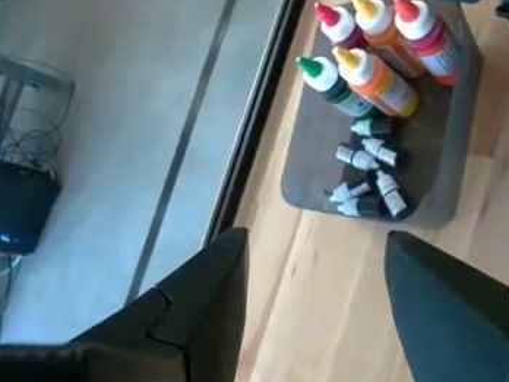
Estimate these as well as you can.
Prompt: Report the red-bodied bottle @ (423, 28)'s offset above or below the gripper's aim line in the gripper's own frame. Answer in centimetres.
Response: In the wrist camera image, the vertical offset of the red-bodied bottle @ (423, 28) from the gripper's pointing line is 3.5 centimeters up.

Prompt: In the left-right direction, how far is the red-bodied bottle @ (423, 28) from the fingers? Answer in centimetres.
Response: Lining my fingers up with the red-bodied bottle @ (423, 28) takes a sideways move of 9.8 centimeters to the right.

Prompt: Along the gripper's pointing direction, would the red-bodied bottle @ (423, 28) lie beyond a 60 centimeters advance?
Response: no

